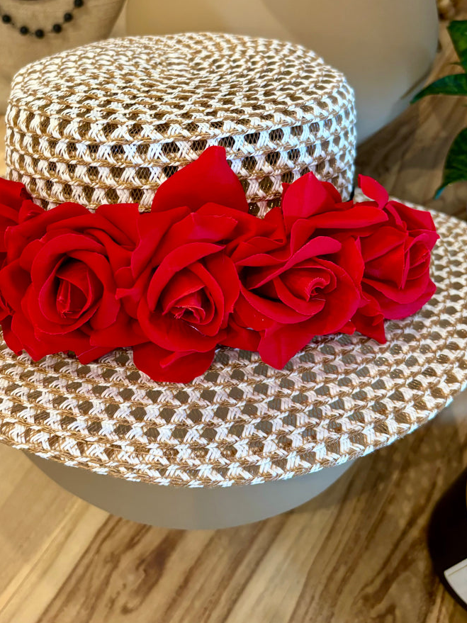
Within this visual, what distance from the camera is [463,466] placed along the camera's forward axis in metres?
0.50

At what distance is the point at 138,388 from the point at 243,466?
6 centimetres

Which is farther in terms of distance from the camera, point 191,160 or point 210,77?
point 210,77

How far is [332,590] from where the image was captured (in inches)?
18.0

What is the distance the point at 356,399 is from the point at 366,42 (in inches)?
11.5

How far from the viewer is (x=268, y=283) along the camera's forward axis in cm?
30

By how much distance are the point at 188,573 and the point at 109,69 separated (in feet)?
1.10

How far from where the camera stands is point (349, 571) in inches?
18.3

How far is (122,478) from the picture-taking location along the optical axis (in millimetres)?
319

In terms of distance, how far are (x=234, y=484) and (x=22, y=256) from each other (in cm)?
14

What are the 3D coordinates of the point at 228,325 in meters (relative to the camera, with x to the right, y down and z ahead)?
(0.00, 0.01, 0.31)

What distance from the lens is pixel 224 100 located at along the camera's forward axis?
34 centimetres

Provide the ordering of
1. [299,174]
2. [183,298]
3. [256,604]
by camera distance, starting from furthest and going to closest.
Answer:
[256,604]
[299,174]
[183,298]

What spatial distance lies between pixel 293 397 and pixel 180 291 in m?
0.08

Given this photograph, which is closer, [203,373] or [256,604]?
[203,373]

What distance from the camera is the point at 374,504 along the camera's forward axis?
49cm

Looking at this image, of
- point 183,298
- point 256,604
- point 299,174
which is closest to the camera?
point 183,298

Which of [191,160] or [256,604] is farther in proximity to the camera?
[256,604]

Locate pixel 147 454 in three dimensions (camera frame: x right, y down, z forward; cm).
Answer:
(-4, 6, 30)

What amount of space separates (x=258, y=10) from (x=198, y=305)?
30cm

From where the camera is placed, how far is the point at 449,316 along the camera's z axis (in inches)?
14.9

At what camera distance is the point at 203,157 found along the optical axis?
29 centimetres

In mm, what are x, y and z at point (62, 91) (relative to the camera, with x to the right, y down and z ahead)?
(-94, -121, 346)
